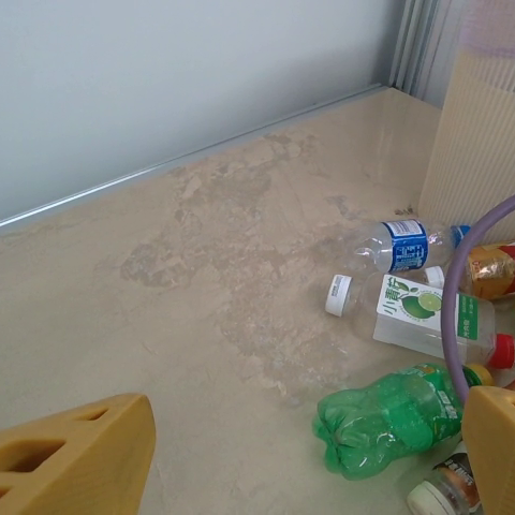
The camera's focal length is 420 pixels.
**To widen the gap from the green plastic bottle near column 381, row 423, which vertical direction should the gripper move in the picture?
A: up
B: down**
A

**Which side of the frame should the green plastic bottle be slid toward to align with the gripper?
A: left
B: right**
A

